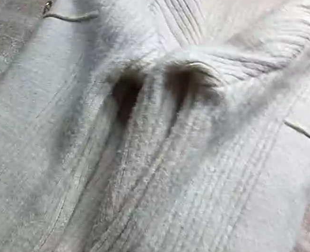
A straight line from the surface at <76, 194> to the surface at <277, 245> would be 0.099 m long.
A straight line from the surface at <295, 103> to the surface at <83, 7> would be 0.139 m long.
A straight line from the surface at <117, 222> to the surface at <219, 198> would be 0.045 m long.
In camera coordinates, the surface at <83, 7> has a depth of 0.176 m.
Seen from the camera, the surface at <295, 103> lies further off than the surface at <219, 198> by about 0.028 m.
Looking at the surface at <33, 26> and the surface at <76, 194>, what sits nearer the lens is the surface at <76, 194>.
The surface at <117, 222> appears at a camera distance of 0.112 m.
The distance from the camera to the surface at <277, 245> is 0.122 m.
